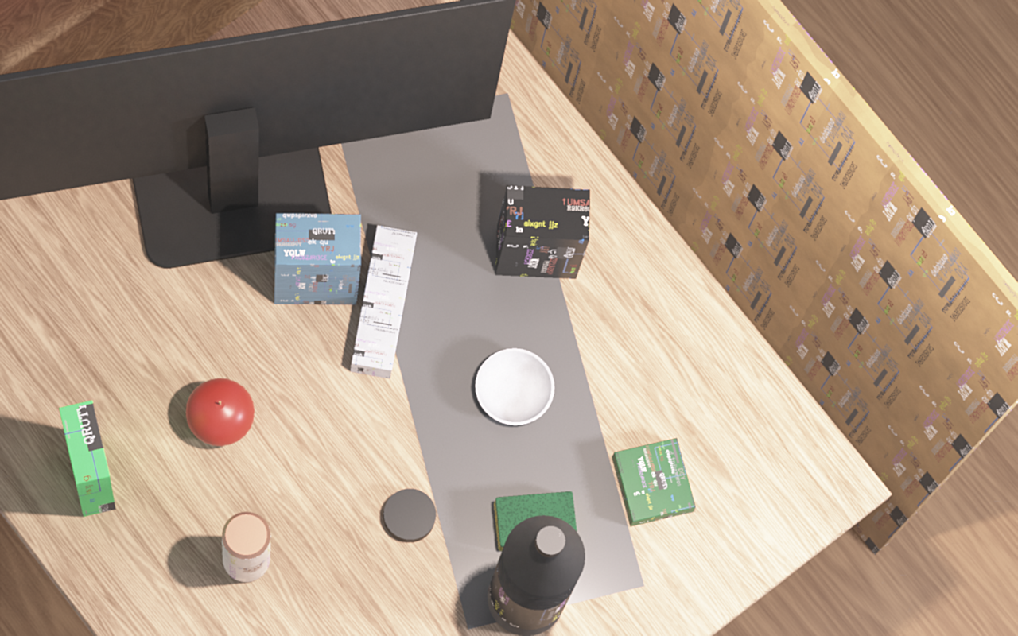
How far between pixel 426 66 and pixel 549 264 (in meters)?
0.34

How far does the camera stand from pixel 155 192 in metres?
3.72

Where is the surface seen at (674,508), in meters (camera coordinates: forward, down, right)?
(3.644, 0.216, 0.188)

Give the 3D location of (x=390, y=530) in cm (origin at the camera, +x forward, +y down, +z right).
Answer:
(362.2, 24.0, -13.3)

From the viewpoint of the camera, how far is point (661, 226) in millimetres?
3765

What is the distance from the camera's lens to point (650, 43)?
3907mm

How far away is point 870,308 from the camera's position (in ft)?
12.59

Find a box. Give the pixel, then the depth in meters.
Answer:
(383, 302), 3.672 meters

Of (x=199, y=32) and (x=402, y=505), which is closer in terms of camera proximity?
(x=402, y=505)

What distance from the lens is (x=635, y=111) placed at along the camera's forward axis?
4.12 m

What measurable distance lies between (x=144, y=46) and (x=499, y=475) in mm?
798

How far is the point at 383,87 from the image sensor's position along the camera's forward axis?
349.6 centimetres

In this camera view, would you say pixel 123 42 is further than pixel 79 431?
Yes

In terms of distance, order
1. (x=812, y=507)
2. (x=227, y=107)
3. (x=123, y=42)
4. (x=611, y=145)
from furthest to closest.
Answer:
(x=611, y=145) > (x=123, y=42) > (x=812, y=507) > (x=227, y=107)

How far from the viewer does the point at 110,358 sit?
3.67 metres

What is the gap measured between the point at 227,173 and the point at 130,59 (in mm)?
346

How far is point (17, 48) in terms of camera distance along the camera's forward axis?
12.373ft

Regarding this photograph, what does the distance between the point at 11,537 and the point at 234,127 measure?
3.571 feet
